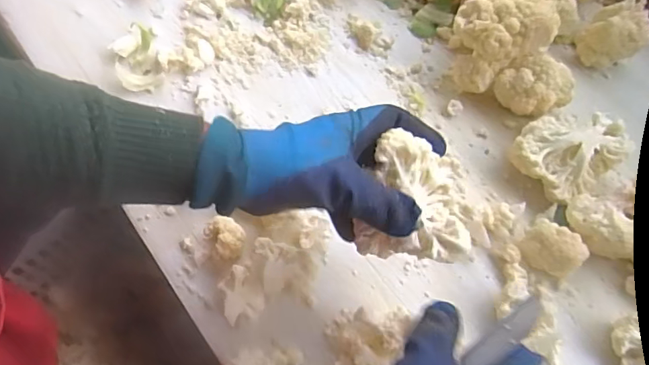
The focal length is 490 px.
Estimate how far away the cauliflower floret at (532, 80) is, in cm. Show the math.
Endpoints: (495, 99), (570, 70)
Actual size ≈ 9.1 cm
Size in the image = √((570 − 495)² + (99 − 70)²) = 80 px
Distance from the camera = focal length × actual size / size in the image = 490 × 9.1 / 80 = 55.7 cm
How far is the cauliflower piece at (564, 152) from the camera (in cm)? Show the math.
Endpoints: (543, 190), (622, 123)
Actual size ≈ 11.2 cm
Size in the image = √((622 − 543)² + (190 − 123)²) = 104 px
Distance from the camera = focal length × actual size / size in the image = 490 × 11.2 / 104 = 52.8 cm
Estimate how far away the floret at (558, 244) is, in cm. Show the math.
Endpoints: (524, 232), (584, 262)
Actual size ≈ 6.5 cm
Size in the image = √((584 − 524)² + (262 − 232)²) = 67 px
Distance from the camera = focal length × actual size / size in the image = 490 × 6.5 / 67 = 47.5 cm
